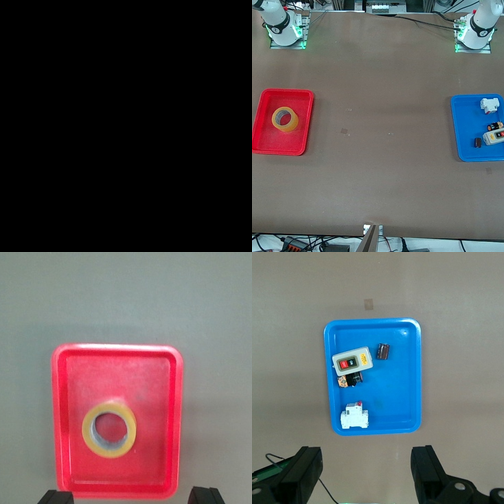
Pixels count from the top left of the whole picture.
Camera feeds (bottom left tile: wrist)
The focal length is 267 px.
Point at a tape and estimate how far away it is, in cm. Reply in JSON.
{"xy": [90, 433], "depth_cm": 54.3}
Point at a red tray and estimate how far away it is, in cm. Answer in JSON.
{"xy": [154, 382], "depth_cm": 56.8}
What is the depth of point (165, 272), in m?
0.529
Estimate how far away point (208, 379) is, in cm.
57.0
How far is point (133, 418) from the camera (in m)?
0.557
